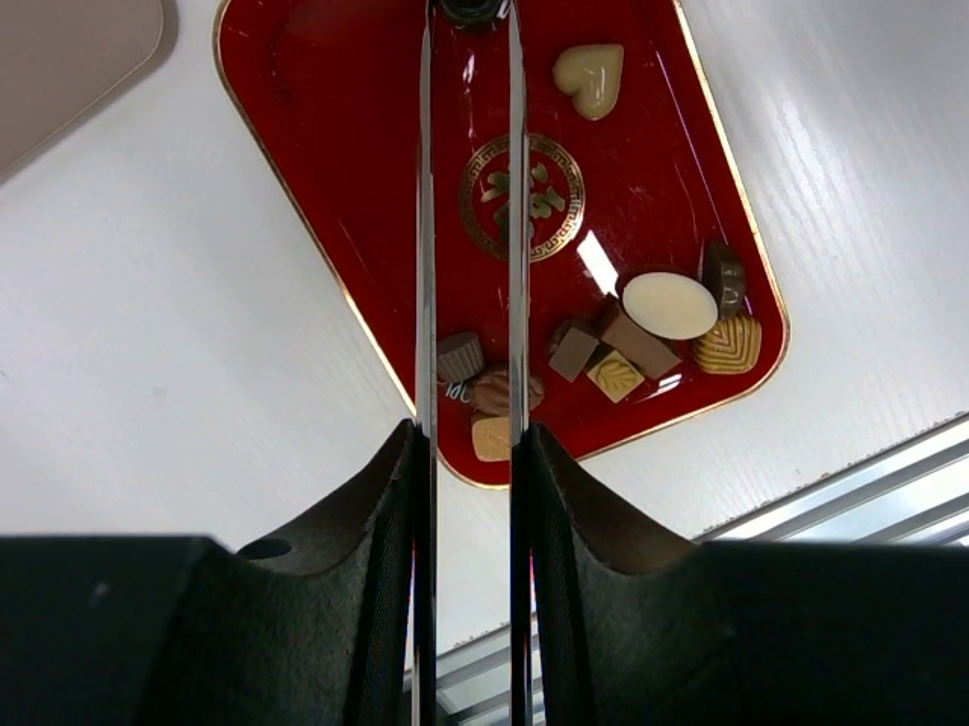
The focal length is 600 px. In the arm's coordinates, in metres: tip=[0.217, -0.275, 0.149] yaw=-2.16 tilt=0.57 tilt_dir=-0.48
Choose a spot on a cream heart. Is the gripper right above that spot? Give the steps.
Cream heart: pixel (589, 77)
Where the gripper would land: (494, 316)
Gap right in the picture ~ 0.037 m
Gap up in the picture ~ 0.099 m
Picture right, in the arm's axes = (cos(yaw), sin(yaw)) = (cos(-2.16), sin(-2.16)) = (-0.556, -0.831)
Picture up, in the arm's axes = (-sin(yaw), cos(yaw)) = (0.831, -0.556)
Move = gap right * picture right + gap up * picture up = 0.037 * (-0.556, -0.831) + 0.099 * (0.831, -0.556) = (0.062, -0.086) m
Goal = tip + move = (0.217, -0.275) + (0.062, -0.086) = (0.279, -0.361) m
Length of the move = sqrt(0.062**2 + (-0.086)**2) = 0.106 m
Lined up (within 0.02 m)? 0.106 >= 0.02, so no
